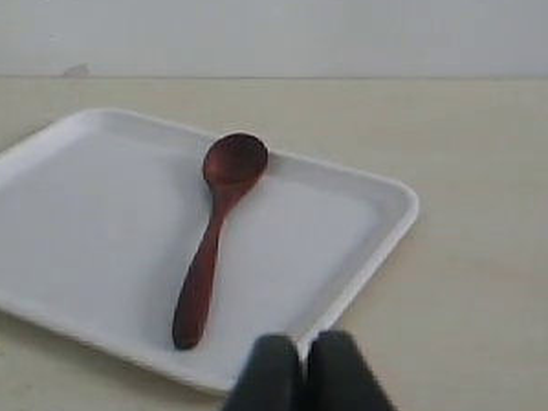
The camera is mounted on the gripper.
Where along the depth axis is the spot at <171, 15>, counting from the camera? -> 0.67m
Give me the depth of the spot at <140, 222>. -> 0.52m
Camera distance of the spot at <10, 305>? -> 0.45m
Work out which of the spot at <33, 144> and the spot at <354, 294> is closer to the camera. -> the spot at <354, 294>
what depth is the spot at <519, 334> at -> 0.43m
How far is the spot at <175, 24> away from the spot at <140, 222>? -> 0.21m
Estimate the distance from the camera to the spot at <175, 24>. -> 0.67m
